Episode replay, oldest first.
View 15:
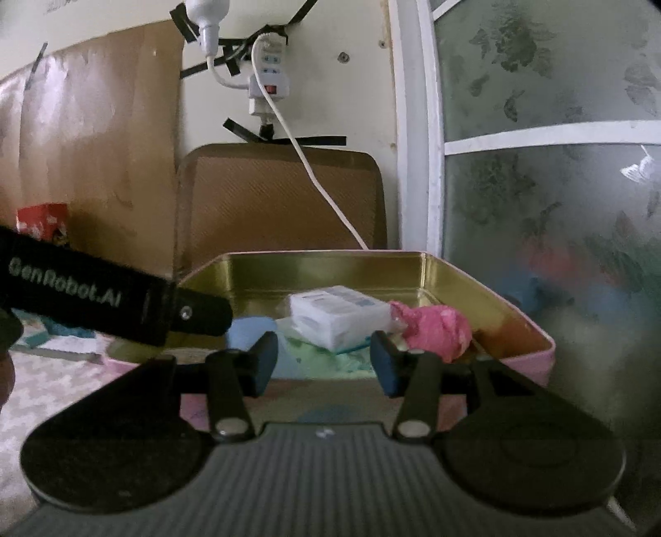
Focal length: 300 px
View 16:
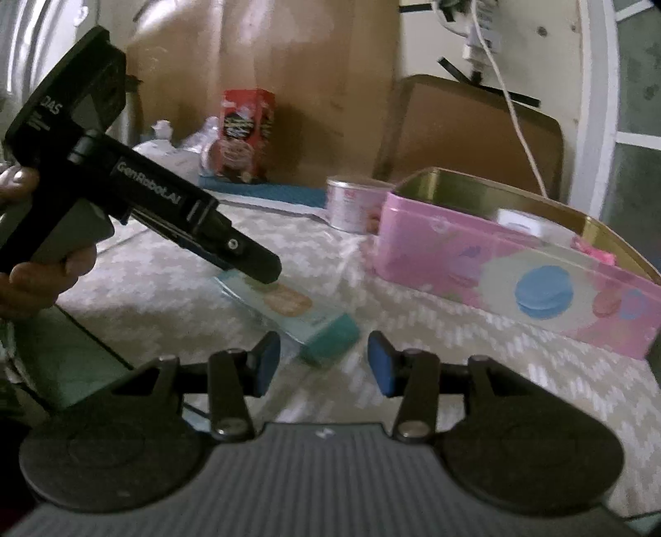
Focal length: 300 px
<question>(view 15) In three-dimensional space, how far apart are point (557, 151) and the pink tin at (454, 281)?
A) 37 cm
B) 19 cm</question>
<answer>B</answer>
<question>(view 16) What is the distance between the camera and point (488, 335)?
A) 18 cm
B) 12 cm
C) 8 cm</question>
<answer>A</answer>
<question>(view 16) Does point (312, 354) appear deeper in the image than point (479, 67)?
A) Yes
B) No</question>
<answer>B</answer>
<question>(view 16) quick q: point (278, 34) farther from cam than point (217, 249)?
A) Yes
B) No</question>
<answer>A</answer>
